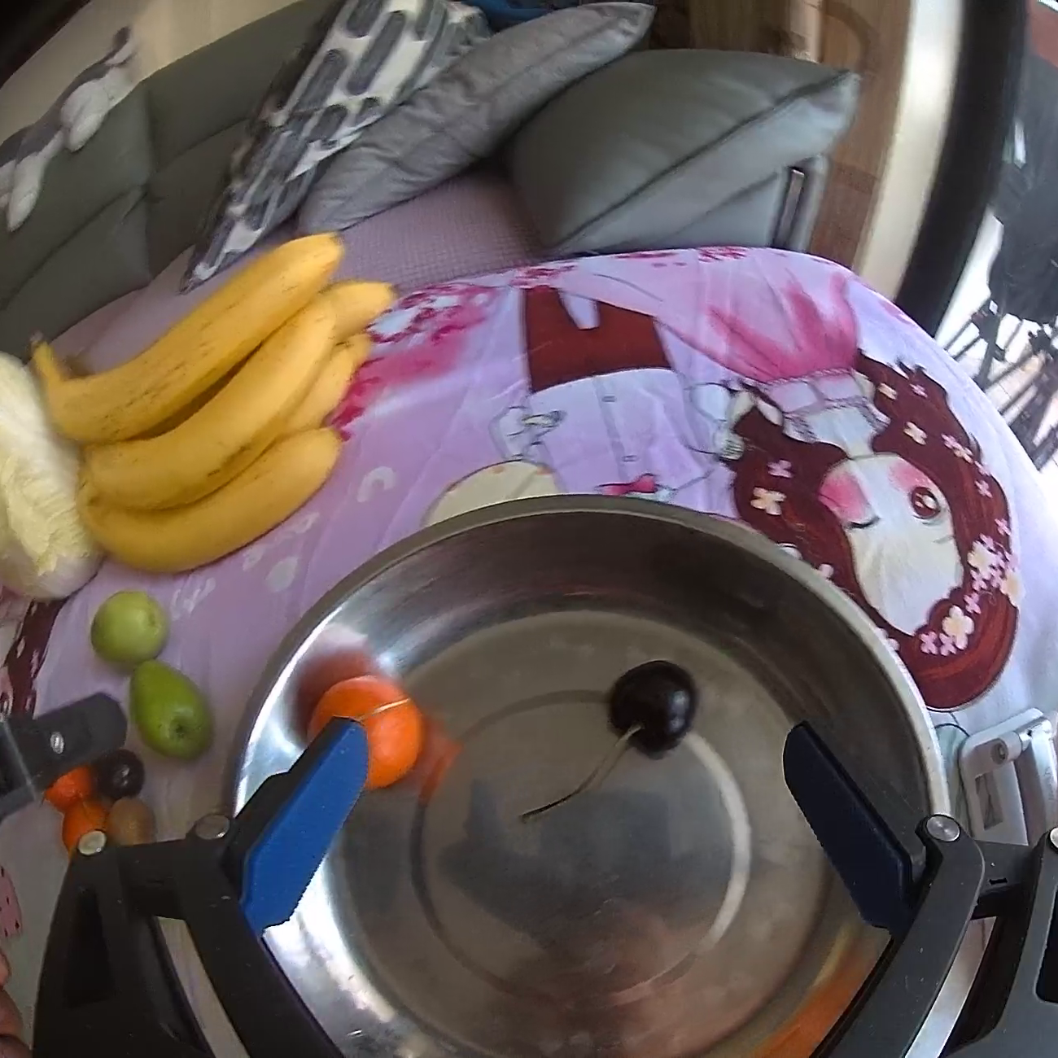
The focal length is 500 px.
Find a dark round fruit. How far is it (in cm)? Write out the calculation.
Location: (655, 696)
Opposite edges: (619, 677), (689, 730)
Apparent size = sqrt((689 - 619)^2 + (730 - 677)^2) = 88 px
True size ≈ 2.8 cm
Depth = focal length * true size / apparent size = 500 * 2.8 / 88 = 15.9 cm
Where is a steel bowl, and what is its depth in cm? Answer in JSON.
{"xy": [674, 912], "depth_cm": 13.4}
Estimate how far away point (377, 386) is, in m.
0.260
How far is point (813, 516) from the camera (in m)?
0.193
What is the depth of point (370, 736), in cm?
13.9
